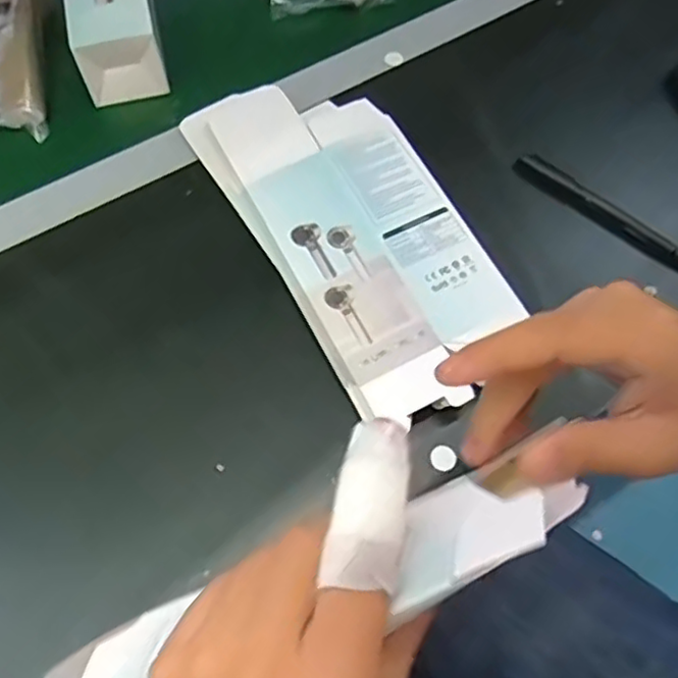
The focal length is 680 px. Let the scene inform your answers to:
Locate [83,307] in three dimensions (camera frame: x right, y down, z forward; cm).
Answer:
(-17.2, -2.1, 45.4)

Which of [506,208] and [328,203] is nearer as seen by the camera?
[328,203]

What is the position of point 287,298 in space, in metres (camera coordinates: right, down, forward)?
(-0.034, -0.027, 0.445)

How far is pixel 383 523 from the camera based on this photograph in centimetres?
18.9

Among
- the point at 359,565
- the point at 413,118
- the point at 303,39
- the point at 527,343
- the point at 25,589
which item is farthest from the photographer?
the point at 303,39

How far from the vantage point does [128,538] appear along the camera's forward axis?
17.51 inches

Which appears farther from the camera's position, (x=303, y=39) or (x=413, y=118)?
(x=303, y=39)

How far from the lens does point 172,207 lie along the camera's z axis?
18.44 inches

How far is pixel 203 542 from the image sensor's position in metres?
0.448

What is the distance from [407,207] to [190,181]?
15.9 centimetres

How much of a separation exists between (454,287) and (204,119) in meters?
0.218

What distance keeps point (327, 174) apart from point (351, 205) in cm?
3.1

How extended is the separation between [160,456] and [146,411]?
0.103 feet

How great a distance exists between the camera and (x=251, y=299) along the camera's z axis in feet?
1.473

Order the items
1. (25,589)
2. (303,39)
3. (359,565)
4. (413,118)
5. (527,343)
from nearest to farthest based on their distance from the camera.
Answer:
(359,565), (527,343), (25,589), (413,118), (303,39)

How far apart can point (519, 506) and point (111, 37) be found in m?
0.446

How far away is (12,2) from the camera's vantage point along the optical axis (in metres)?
0.514

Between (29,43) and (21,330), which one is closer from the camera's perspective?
(21,330)

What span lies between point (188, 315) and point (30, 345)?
4.16 inches

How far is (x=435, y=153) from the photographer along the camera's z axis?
556 millimetres

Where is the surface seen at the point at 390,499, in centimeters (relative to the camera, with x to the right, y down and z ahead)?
(1.5, 4.5, 19.2)

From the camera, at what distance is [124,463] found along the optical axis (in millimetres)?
451

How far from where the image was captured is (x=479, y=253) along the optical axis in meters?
0.434
